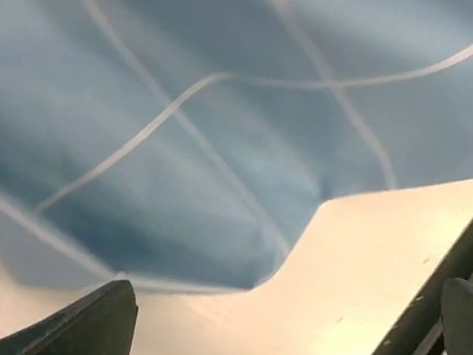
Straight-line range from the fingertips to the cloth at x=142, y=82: 101mm.
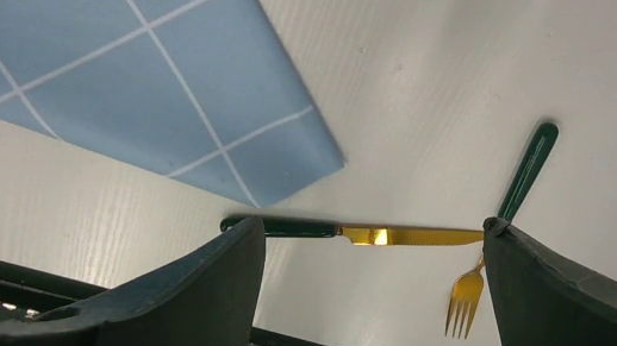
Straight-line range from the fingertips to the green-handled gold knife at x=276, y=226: 199mm.
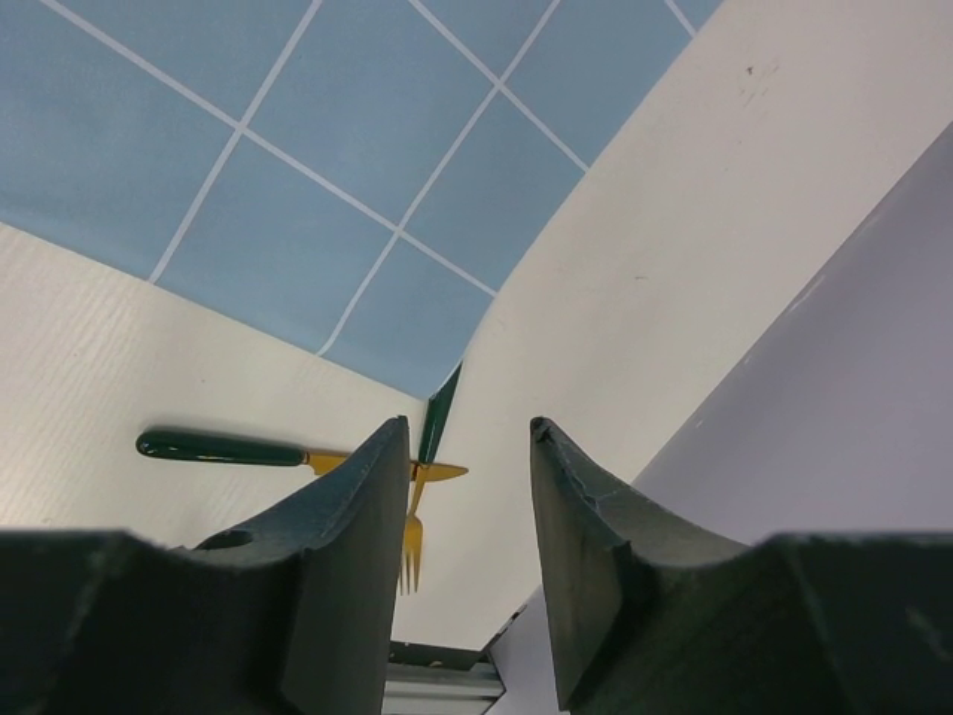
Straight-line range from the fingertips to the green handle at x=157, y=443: 209mm.
